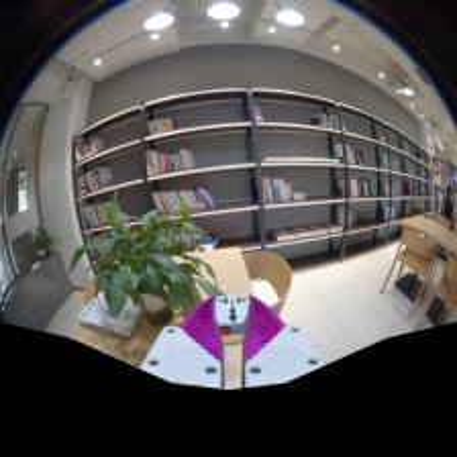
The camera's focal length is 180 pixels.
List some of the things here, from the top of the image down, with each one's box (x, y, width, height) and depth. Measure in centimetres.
bookshelf: [73, 88, 364, 181]; 174.3 cm
book: [310, 112, 18, 17]; 154.5 cm
book: [90, 137, 14, 18]; 149.2 cm
wooden chair: [243, 251, 49, 65]; 87.6 cm
white book: [78, 292, 63, 45]; 41.5 cm

